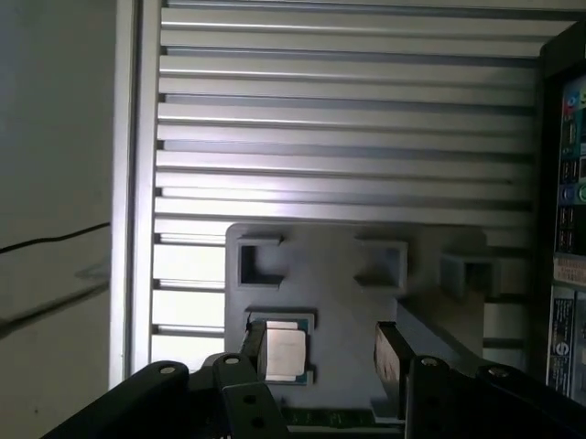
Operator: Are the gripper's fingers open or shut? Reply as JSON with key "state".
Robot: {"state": "open"}
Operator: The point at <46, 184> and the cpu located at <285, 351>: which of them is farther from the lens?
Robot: point at <46, 184>
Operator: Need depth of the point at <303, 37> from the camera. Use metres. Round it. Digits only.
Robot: 0.30
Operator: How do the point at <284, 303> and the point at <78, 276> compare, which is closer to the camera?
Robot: point at <284, 303>
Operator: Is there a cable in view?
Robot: Yes, on the left
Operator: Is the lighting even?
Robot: No, bright lower left, dim elsewhere
